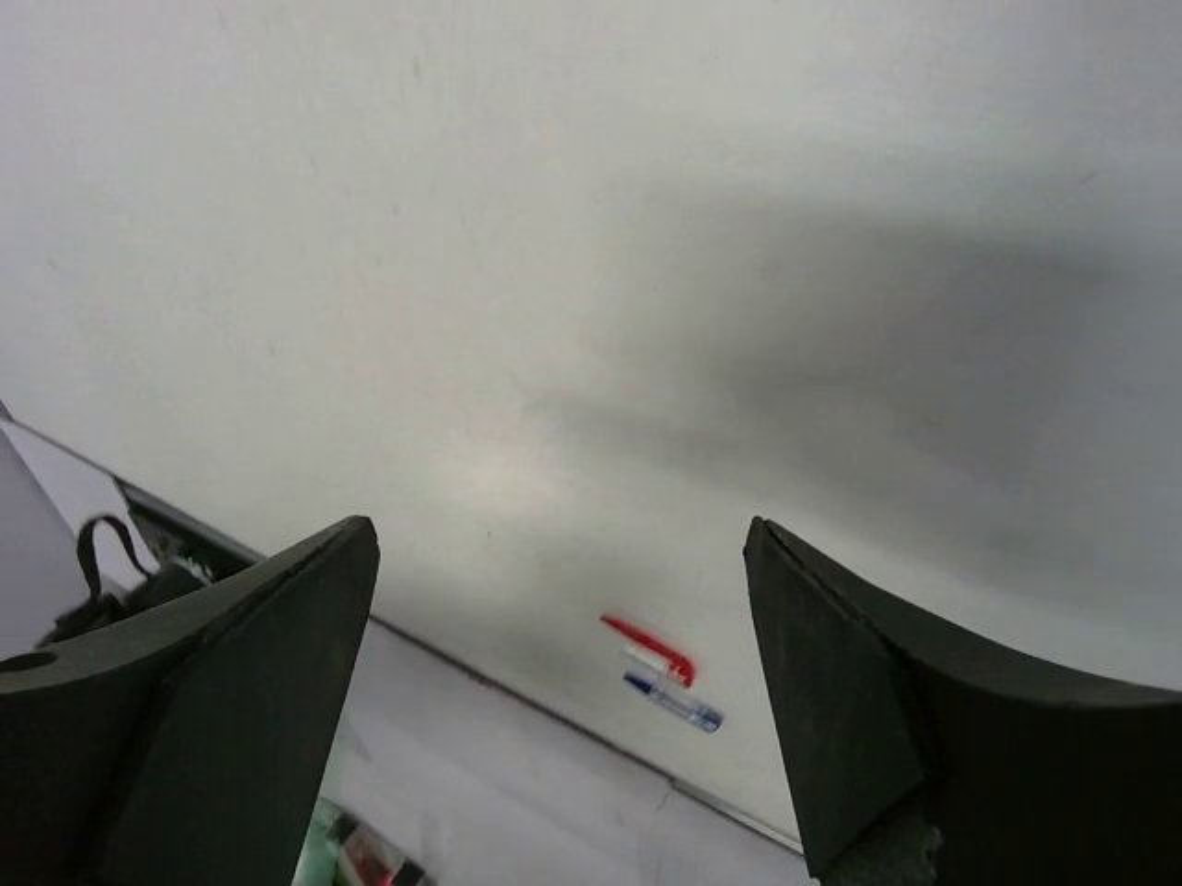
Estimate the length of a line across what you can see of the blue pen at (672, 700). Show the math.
Physical span ≈ 5.0 cm
Edges: (625, 677), (719, 724)
Apparent span = √((719 - 625)² + (724 - 677)²) = 105 px
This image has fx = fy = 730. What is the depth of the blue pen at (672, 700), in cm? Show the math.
Depth = focal length · physical span / apparent span = 730 · 5.0 / 105 = 34.8 cm
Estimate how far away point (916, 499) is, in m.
0.22
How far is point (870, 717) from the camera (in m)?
0.09
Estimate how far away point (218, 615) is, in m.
0.09
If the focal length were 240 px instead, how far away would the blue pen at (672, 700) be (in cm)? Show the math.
Depth = focal length · physical span / apparent span = 240 · 5.0 / 105 = 11.4 cm
